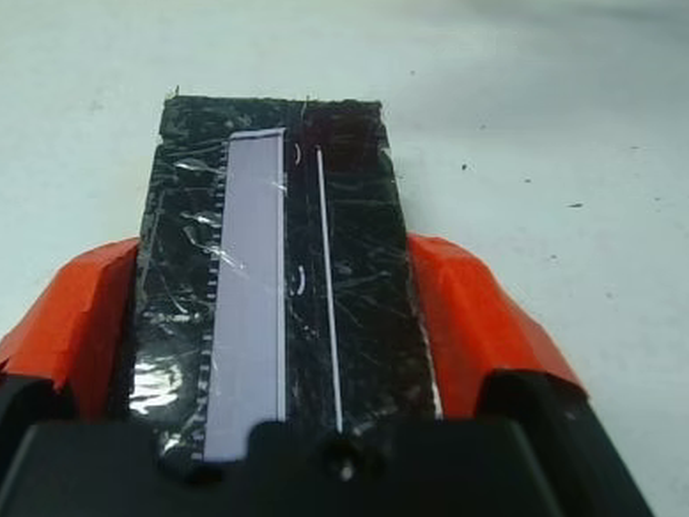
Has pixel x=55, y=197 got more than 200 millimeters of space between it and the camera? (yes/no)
no
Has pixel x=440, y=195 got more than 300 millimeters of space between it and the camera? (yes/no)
no
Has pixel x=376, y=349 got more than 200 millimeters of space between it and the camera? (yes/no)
no
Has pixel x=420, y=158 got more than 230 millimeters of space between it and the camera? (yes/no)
no
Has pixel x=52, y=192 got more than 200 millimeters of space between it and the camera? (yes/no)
no
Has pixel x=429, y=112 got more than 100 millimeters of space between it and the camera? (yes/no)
yes
